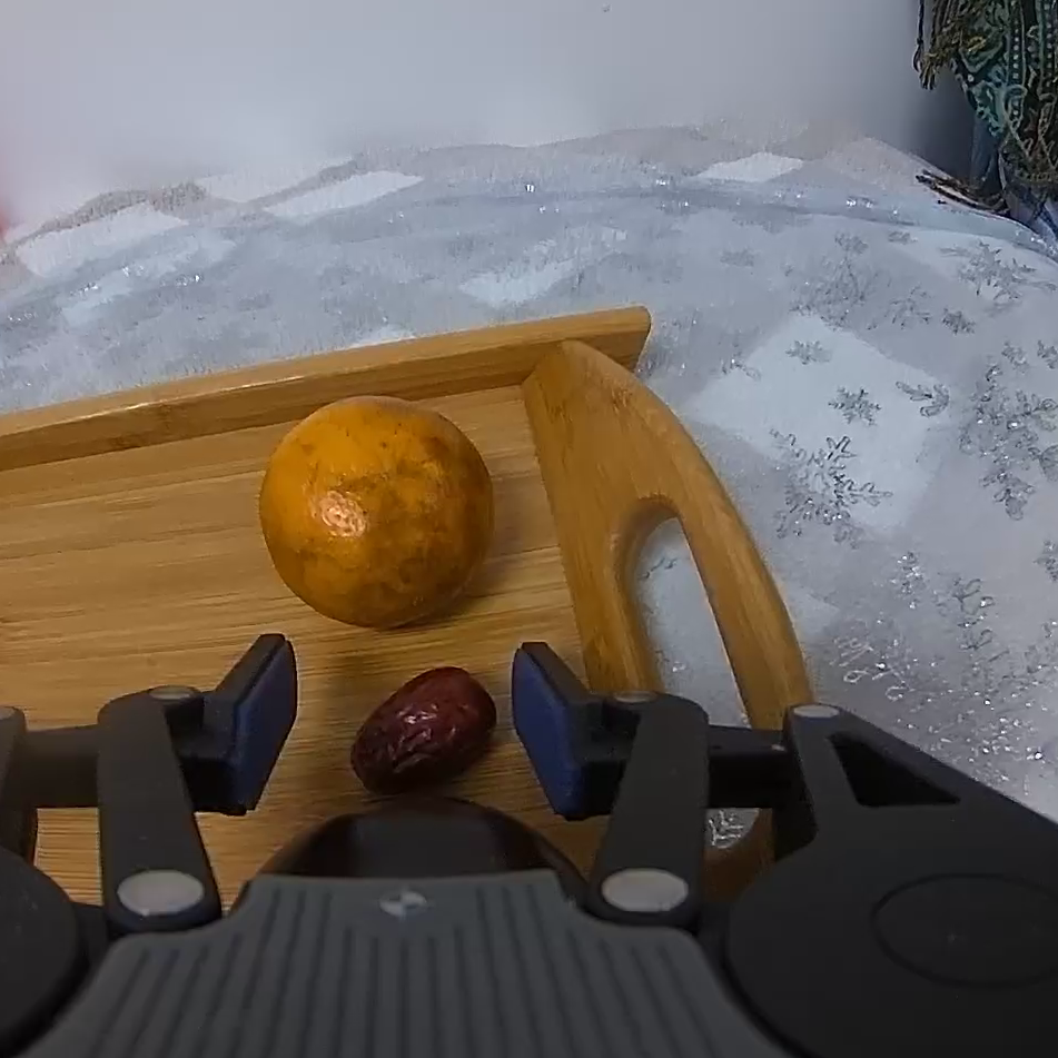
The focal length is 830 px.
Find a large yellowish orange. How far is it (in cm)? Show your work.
Pixel: (376, 512)
Edges: (261, 486), (491, 538)
Span in pixels = sqrt((491 - 261)**2 + (538 - 486)**2) = 236 px
Actual span ~ 5.3 cm
Distance from the camera = focal length * actual span / span in pixels = 830 * 5.3 / 236 = 18.6 cm
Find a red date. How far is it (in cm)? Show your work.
Pixel: (422, 729)
Edges: (364, 788), (483, 684)
Span in pixels = sqrt((483 - 364)**2 + (788 - 684)**2) = 158 px
Actual span ~ 3.3 cm
Distance from the camera = focal length * actual span / span in pixels = 830 * 3.3 / 158 = 17.3 cm
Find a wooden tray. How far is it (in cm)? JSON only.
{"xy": [60, 569], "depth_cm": 23.3}
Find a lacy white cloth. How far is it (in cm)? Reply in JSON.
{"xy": [972, 524], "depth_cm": 20.0}
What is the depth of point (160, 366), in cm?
32.8
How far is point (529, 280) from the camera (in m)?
0.330
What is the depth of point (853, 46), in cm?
48.1
